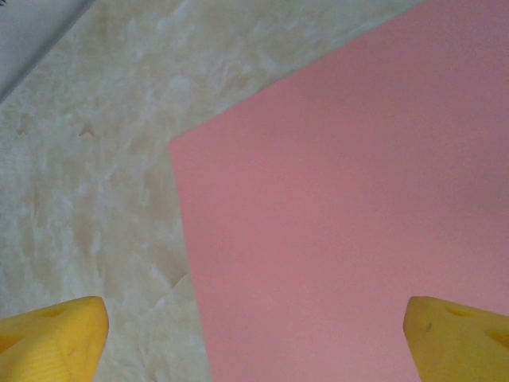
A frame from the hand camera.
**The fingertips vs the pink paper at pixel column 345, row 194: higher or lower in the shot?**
Lower.

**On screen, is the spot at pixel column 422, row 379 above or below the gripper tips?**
Below.

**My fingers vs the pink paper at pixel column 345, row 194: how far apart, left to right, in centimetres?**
Right: 4.3 cm.

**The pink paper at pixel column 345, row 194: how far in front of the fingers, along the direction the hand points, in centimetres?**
6.6 cm.

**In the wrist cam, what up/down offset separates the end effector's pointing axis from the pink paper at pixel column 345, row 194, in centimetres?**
Up: 0.7 cm.

